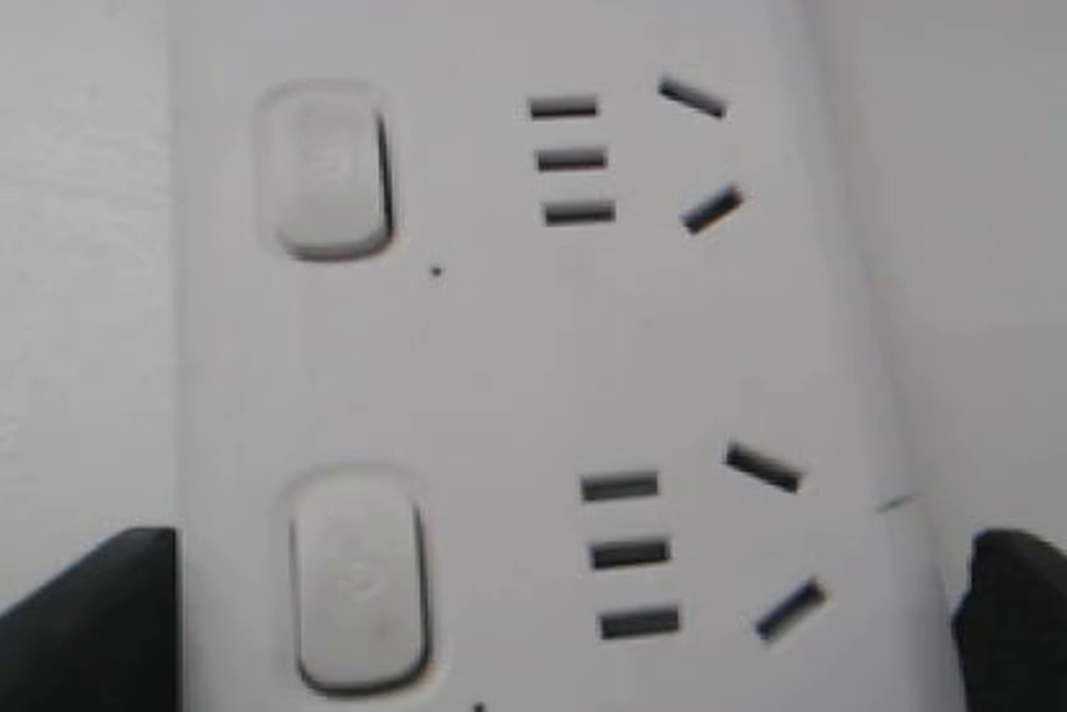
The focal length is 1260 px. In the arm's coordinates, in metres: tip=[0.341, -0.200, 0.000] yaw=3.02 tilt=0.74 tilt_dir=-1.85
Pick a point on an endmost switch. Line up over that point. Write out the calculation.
Endmost switch: pixel (354, 522)
Where the gripper would land: (587, 673)
Error right in the picture ~ -0.023 m
Error up in the picture ~ 0.012 m
Picture right, in the arm's axes = (cos(yaw), sin(yaw)) = (cos(3.02), sin(3.02)) = (-0.993, 0.121)
Picture up, in the arm's axes = (-sin(yaw), cos(yaw)) = (-0.121, -0.993)
Move = error right * picture right + error up * picture up = -0.023 * (-0.993, 0.121) + 0.012 * (-0.121, -0.993) = (0.021, -0.015) m
New position = tip + move = (0.341, -0.200) + (0.021, -0.015) = (0.362, -0.215) m
Length of the move = sqrt(0.021**2 + (-0.015)**2) = 0.026 m
Lined up before the move (within 0.02 m)? 0.026 >= 0.02, so no
